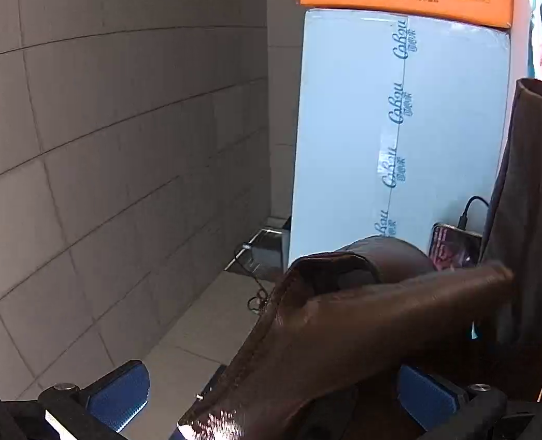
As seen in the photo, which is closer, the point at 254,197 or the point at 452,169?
the point at 452,169

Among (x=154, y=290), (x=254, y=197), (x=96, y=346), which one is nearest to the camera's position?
(x=96, y=346)

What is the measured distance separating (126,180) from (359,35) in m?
2.311

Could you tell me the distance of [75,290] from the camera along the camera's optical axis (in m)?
2.176

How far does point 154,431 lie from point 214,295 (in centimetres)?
155.7

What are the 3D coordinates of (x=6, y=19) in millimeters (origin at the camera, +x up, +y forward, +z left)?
(1044, 1386, 1275)

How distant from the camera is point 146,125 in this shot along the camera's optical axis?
2.583m

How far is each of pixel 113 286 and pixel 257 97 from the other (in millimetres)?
2560

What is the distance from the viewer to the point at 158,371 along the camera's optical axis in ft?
9.200

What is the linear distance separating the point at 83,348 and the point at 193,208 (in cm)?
152.9

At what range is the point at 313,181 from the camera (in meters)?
0.543

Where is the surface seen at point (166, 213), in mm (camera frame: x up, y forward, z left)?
(62, 2985, 824)

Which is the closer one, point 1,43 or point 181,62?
point 1,43

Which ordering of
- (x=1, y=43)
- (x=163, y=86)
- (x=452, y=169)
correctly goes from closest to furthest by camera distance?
(x=452, y=169) < (x=1, y=43) < (x=163, y=86)

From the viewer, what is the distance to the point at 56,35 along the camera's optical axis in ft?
5.604

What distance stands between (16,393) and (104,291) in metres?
0.930

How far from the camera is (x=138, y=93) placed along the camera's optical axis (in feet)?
8.006

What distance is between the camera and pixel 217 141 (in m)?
3.497

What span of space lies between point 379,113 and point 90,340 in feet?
8.127

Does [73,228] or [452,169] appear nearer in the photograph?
[452,169]

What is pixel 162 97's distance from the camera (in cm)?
268.7

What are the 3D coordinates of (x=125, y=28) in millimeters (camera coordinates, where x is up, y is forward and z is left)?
(1274, 2177, 924)

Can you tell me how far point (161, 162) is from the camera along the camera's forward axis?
2814 millimetres
